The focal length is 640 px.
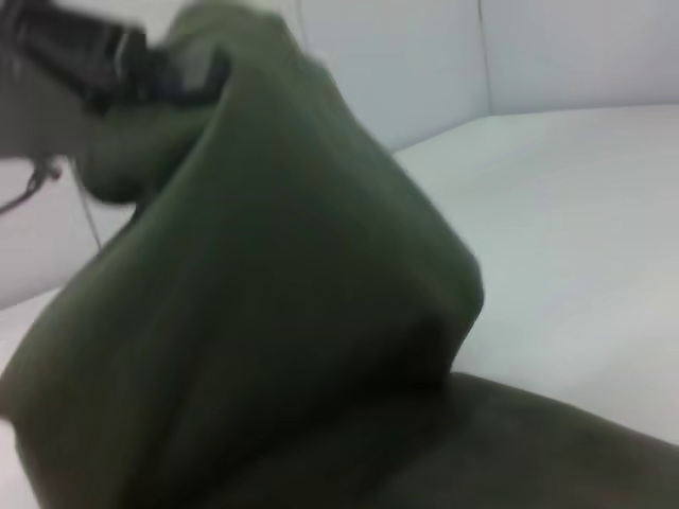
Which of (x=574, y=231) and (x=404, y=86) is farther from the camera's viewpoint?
(x=404, y=86)

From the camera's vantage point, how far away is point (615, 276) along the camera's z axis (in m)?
0.471

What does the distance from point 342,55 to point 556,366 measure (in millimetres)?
742

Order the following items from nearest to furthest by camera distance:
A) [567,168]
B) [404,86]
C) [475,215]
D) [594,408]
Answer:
[594,408], [475,215], [567,168], [404,86]

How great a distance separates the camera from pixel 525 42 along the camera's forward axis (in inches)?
43.56

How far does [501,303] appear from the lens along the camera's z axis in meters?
0.468

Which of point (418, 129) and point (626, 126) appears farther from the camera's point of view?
point (418, 129)

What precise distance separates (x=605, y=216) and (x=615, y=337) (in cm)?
23.0

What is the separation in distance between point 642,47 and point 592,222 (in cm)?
50.9

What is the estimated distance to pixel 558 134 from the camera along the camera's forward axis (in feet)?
3.104

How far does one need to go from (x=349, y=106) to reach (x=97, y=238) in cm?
44.0

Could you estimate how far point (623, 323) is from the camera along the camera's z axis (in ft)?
1.324

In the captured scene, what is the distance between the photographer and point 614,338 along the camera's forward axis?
0.389 m

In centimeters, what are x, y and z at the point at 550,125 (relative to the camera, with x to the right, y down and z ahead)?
(32.0, -20.6, 101.3)

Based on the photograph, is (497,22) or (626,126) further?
(497,22)

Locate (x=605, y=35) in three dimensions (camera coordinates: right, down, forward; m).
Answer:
(0.397, -0.339, 0.993)

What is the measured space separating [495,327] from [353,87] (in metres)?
0.675

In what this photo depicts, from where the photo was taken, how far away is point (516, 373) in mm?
376

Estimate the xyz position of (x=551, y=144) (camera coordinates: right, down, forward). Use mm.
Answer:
(286, -157, 901)

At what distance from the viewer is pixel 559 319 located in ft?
1.401

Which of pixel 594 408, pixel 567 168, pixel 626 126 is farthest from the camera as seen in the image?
pixel 626 126

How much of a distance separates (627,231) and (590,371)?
226 millimetres

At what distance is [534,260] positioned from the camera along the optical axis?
531mm
